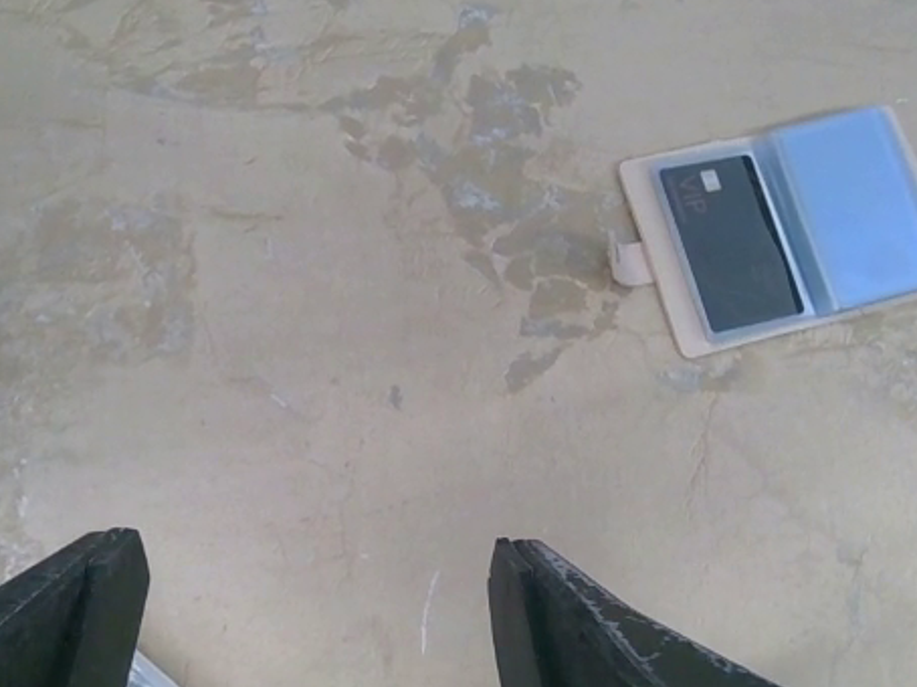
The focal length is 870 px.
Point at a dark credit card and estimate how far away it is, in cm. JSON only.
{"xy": [742, 277], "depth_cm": 42.3}
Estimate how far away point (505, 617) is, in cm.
13.8
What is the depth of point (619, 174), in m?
0.437
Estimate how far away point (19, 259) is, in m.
0.396
